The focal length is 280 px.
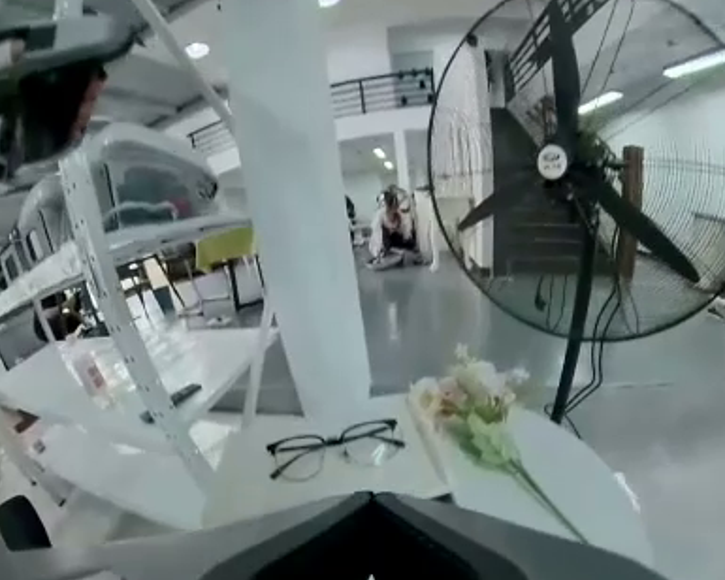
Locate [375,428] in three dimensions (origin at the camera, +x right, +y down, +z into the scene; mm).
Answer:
(14, 158, 298)

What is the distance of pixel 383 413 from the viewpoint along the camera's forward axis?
323 mm

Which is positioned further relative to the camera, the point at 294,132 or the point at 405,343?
the point at 405,343

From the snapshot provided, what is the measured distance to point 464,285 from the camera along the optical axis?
254.5 cm

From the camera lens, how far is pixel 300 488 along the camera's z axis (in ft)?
0.762

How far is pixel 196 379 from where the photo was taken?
73.9 cm

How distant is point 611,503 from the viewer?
188mm

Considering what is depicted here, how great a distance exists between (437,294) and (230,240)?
5.727ft

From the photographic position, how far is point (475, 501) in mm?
242

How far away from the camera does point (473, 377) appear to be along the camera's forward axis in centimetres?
35.2

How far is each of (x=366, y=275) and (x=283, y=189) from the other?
244.0 cm

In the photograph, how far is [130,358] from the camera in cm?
42.0

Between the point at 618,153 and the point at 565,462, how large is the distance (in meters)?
0.585

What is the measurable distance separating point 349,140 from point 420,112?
1449 millimetres

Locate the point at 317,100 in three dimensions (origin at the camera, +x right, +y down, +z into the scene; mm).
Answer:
(-120, -498, 709)

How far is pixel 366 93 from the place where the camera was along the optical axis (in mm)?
5284

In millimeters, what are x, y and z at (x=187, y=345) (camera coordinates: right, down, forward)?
(-675, 186, 993)

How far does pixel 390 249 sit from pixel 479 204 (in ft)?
9.326

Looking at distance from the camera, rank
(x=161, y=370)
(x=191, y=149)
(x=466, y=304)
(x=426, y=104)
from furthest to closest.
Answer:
(x=426, y=104) > (x=466, y=304) > (x=161, y=370) > (x=191, y=149)

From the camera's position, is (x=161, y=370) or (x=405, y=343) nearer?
(x=161, y=370)

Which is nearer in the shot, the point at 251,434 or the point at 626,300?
the point at 251,434

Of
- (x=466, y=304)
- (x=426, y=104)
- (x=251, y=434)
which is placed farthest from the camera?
(x=426, y=104)

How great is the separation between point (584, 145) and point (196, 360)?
1176mm
